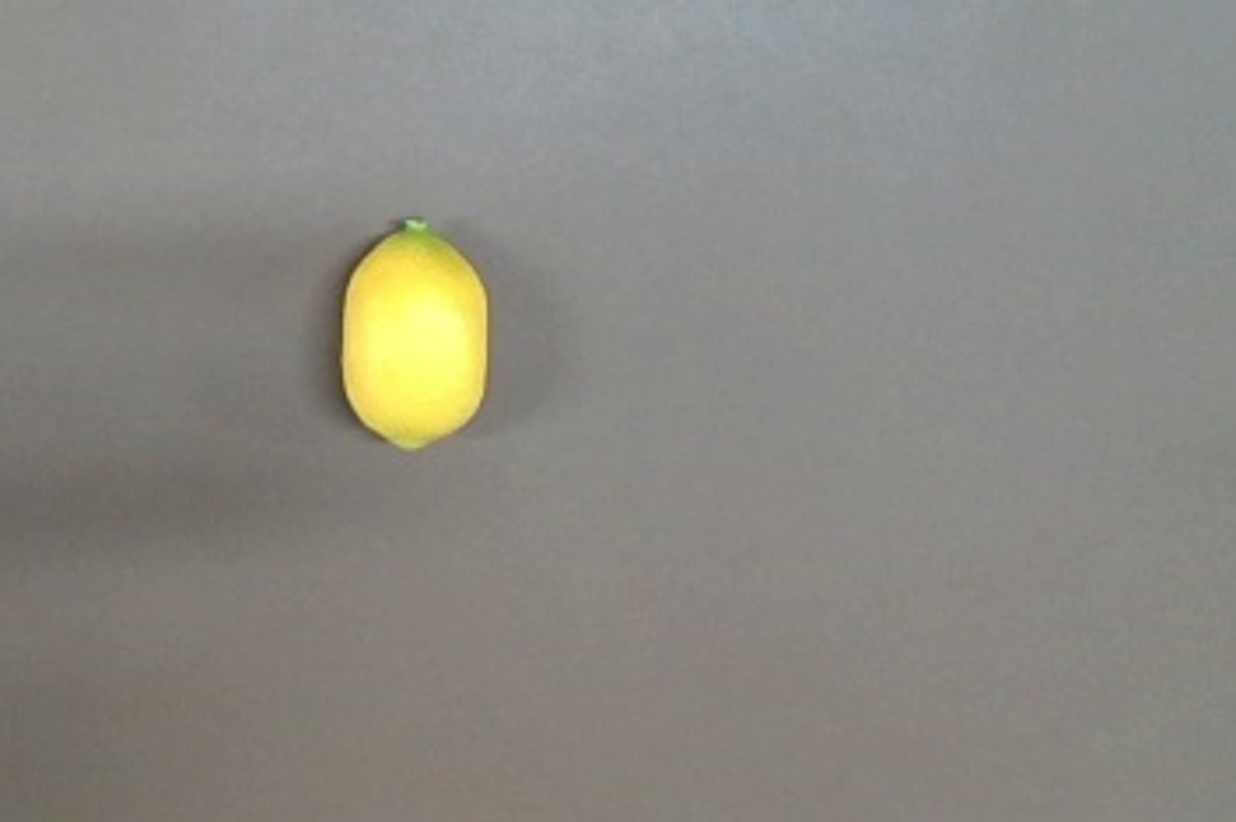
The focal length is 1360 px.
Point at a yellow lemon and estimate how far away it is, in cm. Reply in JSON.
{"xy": [418, 292], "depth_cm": 52.5}
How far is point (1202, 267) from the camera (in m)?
0.586
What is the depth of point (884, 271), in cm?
58.4
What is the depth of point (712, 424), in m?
0.600
